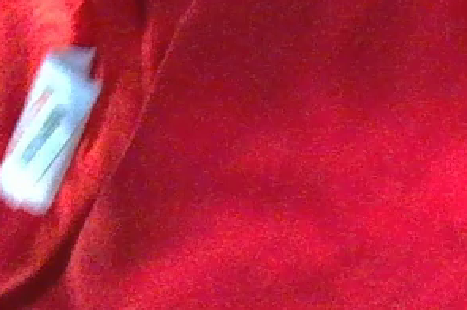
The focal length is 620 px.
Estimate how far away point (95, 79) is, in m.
0.112
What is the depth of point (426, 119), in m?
0.130
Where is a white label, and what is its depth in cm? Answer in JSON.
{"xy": [46, 130], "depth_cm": 10.9}
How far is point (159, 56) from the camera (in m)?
0.118
